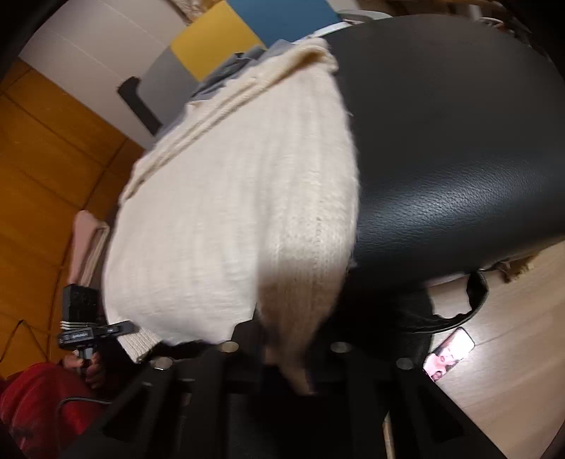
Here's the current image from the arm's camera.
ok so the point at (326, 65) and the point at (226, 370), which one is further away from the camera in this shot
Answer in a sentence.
Given the point at (326, 65) and the point at (226, 370), the farther one from the lens is the point at (326, 65).
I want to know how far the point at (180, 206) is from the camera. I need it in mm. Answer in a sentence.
Measured from the camera, the point at (180, 206) is 201 mm away.
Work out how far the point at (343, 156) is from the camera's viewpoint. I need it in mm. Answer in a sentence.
Seen from the camera, the point at (343, 156) lies at a depth of 115 mm.
